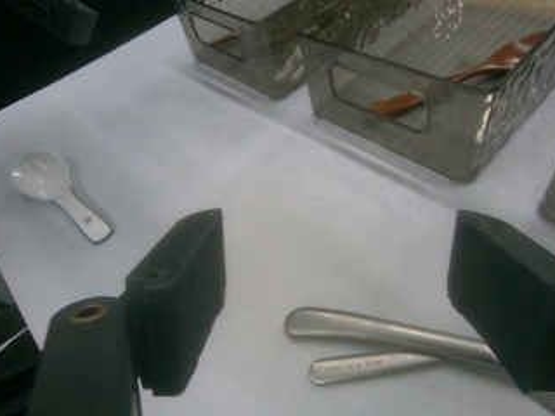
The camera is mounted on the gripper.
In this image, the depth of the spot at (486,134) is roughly 220 mm.
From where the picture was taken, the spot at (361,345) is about 201 mm away.
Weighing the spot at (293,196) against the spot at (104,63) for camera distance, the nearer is the spot at (293,196).
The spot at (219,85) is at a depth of 397 mm.
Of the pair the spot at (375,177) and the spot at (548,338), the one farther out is the spot at (375,177).
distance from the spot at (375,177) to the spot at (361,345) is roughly 124 mm
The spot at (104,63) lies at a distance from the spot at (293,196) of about 347 mm.
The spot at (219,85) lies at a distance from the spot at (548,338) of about 380 mm.
